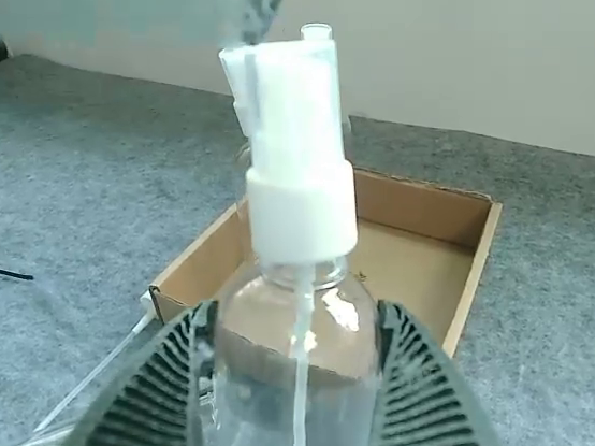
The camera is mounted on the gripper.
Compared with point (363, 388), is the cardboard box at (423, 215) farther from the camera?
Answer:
yes
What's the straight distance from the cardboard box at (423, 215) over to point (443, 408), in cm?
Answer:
approximately 25.0cm
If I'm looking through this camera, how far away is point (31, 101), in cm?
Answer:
approximately 56.2cm
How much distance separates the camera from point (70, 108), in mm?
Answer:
approximately 542mm
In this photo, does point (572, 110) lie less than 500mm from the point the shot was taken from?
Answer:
yes
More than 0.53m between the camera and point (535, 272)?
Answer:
no
